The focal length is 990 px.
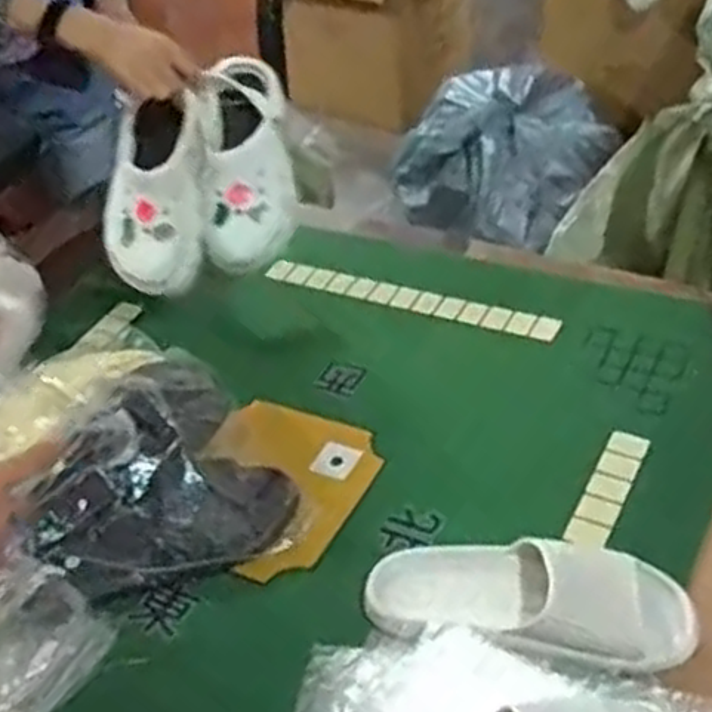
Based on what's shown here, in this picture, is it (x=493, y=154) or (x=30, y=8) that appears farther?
(x=493, y=154)

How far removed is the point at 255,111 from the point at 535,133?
3.323ft

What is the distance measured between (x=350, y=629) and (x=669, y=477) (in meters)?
0.33

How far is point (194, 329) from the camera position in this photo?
3.927 ft

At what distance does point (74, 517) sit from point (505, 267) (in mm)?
586

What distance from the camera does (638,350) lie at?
3.411 ft

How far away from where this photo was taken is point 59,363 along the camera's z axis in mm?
1065

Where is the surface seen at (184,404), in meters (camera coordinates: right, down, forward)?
(-0.168, 0.048, 0.971)

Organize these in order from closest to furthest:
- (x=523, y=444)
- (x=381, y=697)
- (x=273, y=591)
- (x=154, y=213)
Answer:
(x=381, y=697) → (x=273, y=591) → (x=523, y=444) → (x=154, y=213)

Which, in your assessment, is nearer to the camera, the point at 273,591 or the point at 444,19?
the point at 273,591

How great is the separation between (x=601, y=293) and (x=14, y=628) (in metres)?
0.70

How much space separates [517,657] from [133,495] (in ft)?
1.22

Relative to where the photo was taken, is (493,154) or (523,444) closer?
(523,444)

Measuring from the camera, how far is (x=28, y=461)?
69.1 cm

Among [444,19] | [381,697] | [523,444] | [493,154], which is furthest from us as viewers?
[444,19]

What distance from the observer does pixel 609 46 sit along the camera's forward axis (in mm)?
2193

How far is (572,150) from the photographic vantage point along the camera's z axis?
2.02m

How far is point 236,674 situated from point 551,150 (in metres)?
1.42

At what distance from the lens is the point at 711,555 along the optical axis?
865 mm

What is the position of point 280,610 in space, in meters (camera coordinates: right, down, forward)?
(-0.069, 0.234, 0.899)

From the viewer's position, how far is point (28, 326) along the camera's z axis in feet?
3.99

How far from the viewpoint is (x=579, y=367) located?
41.08 inches

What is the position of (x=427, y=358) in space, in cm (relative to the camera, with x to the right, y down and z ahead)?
(8.1, 0.4, 112.7)
